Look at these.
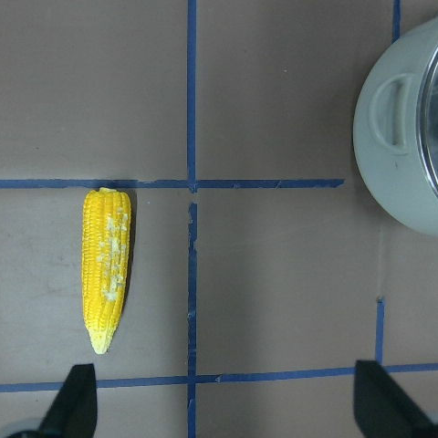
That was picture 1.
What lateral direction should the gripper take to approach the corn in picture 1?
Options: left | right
left
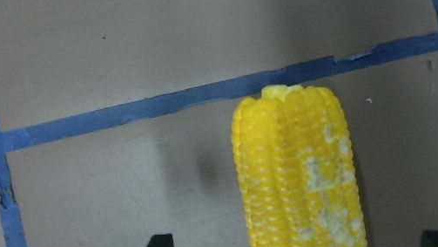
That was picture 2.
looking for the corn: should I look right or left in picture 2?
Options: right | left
right
